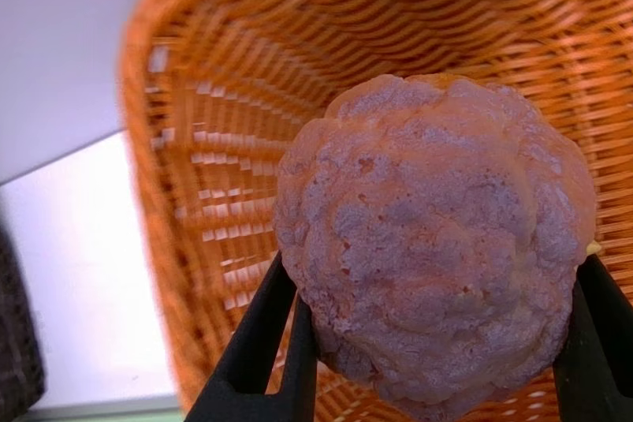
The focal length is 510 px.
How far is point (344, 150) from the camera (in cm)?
9.6
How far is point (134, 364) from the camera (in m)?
0.317
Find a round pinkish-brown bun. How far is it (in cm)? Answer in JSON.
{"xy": [437, 204], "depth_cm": 8.9}
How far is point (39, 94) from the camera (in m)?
0.244
